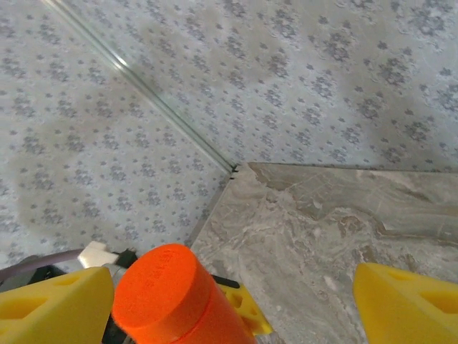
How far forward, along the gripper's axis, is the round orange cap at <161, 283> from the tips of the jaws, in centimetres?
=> That'd be 3.5cm.
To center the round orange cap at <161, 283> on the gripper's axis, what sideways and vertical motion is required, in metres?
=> It's 0.036m left and 0.040m down in the gripper's frame.
